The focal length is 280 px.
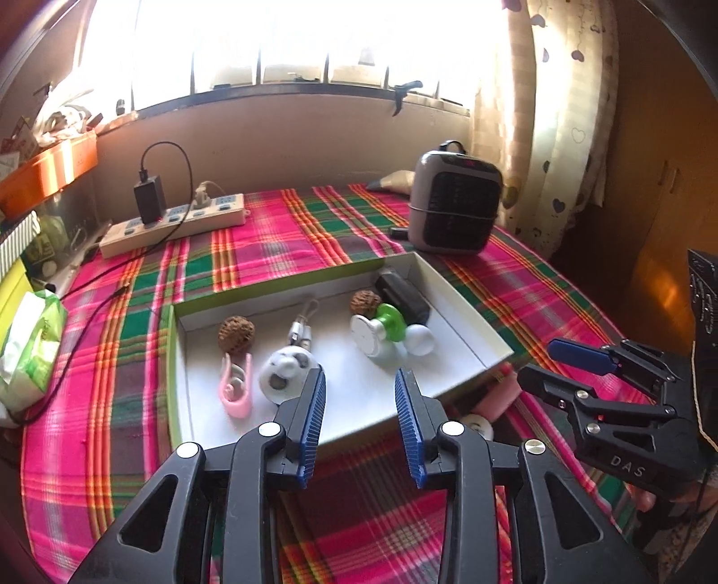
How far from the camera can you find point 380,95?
18.87 inches

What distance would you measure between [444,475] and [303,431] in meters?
0.044

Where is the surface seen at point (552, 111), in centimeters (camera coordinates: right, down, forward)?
(57.5, -57.9, 51.3)

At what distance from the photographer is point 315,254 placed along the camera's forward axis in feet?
1.066

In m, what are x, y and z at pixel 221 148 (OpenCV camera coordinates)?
(-0.277, -0.319, 0.444)

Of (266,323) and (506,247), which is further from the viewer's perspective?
(506,247)

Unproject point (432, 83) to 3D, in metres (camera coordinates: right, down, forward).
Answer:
(0.179, -0.540, 0.495)

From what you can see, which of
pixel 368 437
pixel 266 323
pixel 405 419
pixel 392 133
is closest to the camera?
pixel 405 419

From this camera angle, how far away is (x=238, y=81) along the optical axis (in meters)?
0.378

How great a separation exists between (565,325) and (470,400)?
195 millimetres

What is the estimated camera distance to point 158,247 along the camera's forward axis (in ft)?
1.054

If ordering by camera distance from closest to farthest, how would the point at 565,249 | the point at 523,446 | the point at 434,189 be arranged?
1. the point at 523,446
2. the point at 434,189
3. the point at 565,249

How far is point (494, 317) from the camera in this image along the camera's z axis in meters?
0.273

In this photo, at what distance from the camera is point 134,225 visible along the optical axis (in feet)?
1.051

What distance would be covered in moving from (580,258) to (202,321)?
1.134m

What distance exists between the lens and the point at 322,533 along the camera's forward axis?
4.74 inches

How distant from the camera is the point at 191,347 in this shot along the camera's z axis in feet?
0.671

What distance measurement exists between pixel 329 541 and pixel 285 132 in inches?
24.53

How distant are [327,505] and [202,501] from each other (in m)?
0.109

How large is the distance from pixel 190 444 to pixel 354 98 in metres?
0.632

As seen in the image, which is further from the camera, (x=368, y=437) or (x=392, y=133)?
(x=392, y=133)

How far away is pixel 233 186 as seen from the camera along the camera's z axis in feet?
1.639

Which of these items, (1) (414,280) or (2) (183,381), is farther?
(1) (414,280)
